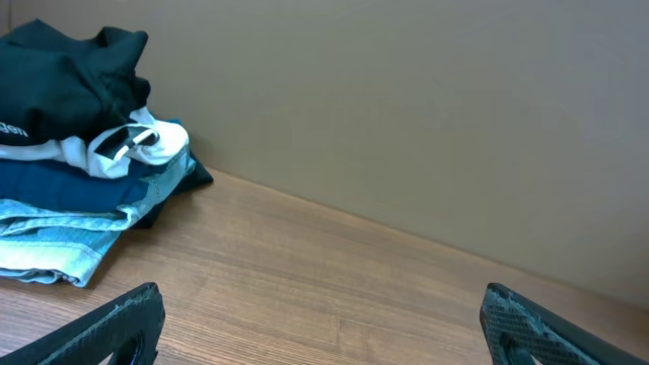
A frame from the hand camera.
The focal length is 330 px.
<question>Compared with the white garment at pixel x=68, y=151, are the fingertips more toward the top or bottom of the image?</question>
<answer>bottom</answer>
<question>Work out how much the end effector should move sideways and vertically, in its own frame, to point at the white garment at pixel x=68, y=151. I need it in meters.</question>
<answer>left: 0.256 m / down: 0.042 m</answer>
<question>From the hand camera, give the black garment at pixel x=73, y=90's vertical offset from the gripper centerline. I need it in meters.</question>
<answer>up: 0.017 m</answer>
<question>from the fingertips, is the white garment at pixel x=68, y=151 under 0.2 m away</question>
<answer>no</answer>
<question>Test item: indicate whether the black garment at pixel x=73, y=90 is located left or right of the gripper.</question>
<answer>left</answer>
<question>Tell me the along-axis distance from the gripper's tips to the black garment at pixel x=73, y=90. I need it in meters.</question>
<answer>0.235 m</answer>
